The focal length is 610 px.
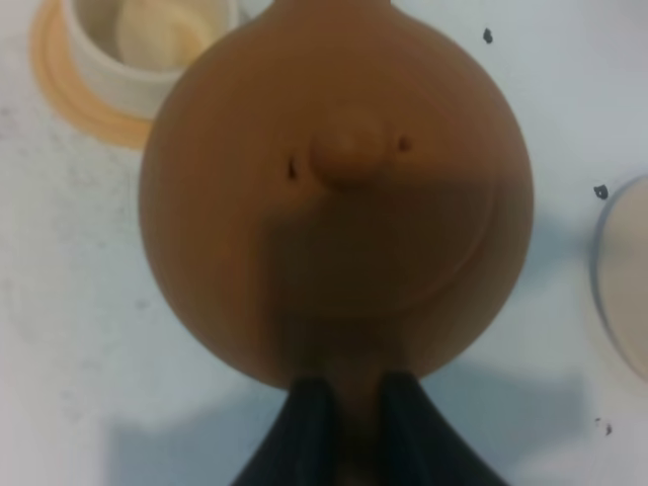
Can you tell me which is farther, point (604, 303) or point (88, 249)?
point (604, 303)

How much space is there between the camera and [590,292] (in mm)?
263

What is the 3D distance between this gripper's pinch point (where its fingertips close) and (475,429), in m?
0.13

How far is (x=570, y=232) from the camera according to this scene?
0.883 feet

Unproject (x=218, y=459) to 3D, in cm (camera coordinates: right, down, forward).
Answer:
(-3.4, 6.9, 20.0)

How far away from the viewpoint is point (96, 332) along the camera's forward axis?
19.8 cm

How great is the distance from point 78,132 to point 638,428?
0.816 ft

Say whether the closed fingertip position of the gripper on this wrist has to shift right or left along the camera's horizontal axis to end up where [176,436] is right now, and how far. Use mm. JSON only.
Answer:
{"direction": "left", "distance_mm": 52}

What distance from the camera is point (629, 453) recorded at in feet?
0.83

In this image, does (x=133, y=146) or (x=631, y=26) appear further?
(x=631, y=26)

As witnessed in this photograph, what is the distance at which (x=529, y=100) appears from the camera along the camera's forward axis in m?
0.29

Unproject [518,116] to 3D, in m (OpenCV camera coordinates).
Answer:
(0.091, -0.060, 0.283)

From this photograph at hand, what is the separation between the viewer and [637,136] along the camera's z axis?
30.2cm

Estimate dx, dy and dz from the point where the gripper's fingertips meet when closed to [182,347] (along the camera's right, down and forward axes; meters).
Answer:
(-0.051, 0.002, 0.082)

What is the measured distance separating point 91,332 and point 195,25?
113mm

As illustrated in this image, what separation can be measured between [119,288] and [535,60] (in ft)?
0.72

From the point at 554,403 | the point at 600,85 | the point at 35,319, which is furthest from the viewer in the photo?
the point at 600,85

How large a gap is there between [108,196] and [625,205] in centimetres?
21.1

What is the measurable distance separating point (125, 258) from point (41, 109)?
0.193 ft

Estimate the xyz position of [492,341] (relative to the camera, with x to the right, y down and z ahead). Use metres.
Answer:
(0.068, 0.038, 0.244)

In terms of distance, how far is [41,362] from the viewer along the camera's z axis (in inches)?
7.61

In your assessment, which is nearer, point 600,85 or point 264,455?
point 264,455

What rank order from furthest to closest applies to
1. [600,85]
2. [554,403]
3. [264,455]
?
[600,85], [554,403], [264,455]

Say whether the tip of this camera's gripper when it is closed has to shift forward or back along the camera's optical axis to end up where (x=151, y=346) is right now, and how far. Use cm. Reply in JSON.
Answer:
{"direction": "forward", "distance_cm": 8.0}

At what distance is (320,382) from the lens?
111 mm

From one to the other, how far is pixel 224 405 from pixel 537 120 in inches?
7.56

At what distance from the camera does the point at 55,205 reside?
20.5 cm
